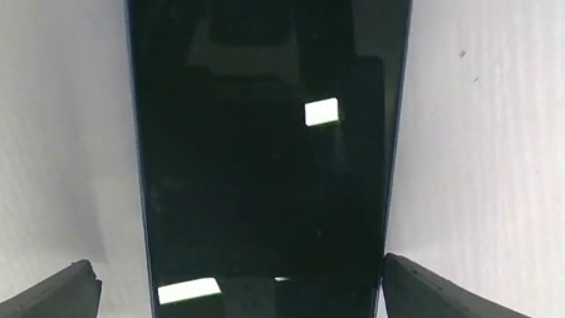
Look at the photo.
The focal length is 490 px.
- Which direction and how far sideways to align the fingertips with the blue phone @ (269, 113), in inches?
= right 0.3
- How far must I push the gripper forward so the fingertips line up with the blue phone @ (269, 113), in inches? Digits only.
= 0.9
